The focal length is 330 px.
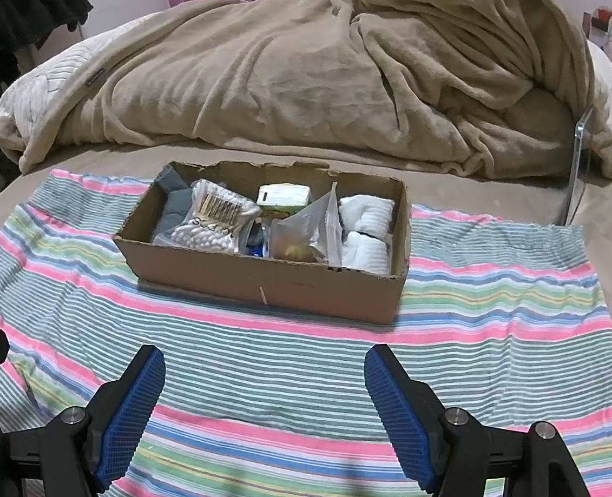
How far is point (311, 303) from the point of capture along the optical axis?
0.27 meters

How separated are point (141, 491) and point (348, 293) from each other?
236 millimetres

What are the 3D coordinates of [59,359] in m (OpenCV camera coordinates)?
(-0.239, 0.109, 0.248)

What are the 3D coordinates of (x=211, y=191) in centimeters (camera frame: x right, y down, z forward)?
(-8.7, -5.3, 29.8)

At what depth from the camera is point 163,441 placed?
21.8cm

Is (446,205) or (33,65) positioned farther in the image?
(33,65)

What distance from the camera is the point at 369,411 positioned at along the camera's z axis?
223 mm

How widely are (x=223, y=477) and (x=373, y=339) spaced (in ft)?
0.53

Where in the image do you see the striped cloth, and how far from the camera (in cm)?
[296,381], 24.1 cm

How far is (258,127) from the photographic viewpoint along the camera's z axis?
0.51 metres

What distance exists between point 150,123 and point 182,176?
274 mm

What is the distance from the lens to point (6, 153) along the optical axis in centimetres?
55.4

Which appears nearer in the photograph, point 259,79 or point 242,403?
point 242,403

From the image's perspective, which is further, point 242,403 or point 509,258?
point 509,258

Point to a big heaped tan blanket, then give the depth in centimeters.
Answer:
[324, 68], 44.6 centimeters

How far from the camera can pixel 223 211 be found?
0.953ft

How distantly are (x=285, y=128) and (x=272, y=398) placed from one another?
40.1cm

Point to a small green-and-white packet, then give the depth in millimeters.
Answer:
[284, 197], 294 millimeters

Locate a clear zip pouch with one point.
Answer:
(313, 230)

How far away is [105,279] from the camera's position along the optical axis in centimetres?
31.8

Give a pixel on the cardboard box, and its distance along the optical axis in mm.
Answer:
(269,278), 256 mm

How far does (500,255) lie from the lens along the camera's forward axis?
1.089ft
